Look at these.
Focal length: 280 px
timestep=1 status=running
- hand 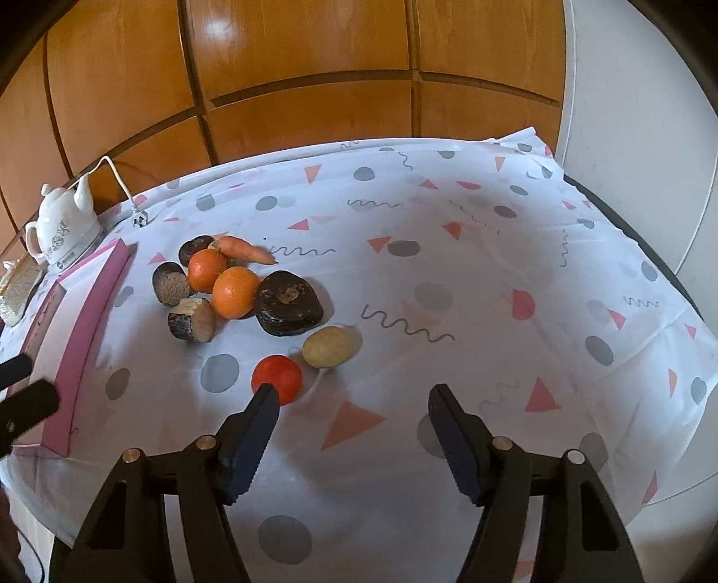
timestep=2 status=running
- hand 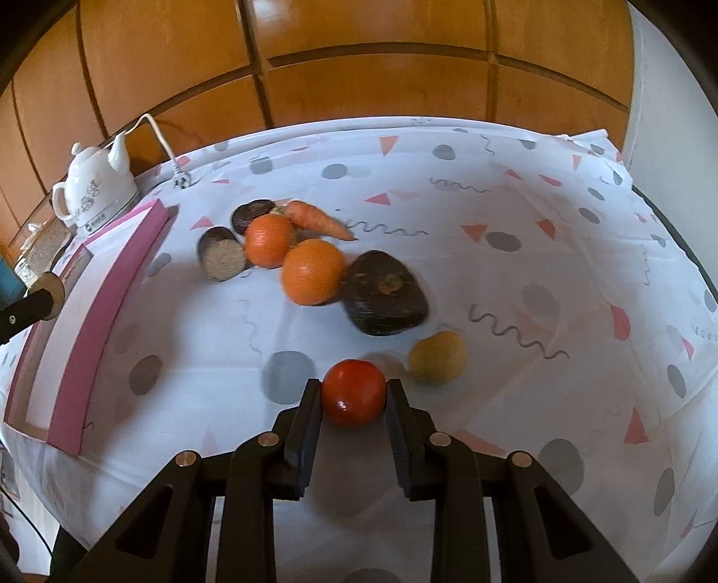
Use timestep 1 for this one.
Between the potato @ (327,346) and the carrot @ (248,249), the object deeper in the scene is the carrot.
